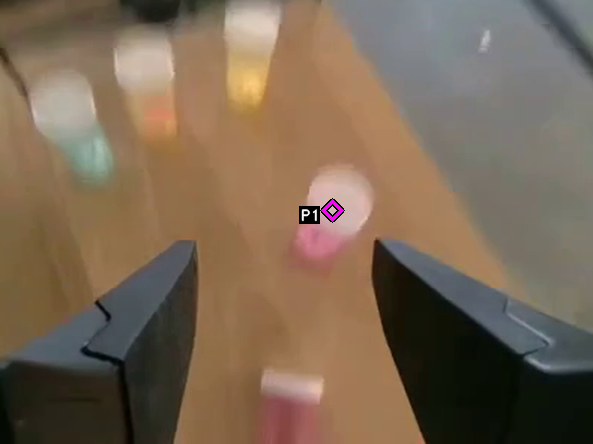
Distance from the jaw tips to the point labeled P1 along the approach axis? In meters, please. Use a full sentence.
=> In the pointing direction, the distance still to close between the jaws and the point labeled P1 is 0.081 meters.
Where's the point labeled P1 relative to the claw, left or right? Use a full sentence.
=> Measured against the claw, the point labeled P1 lies right.
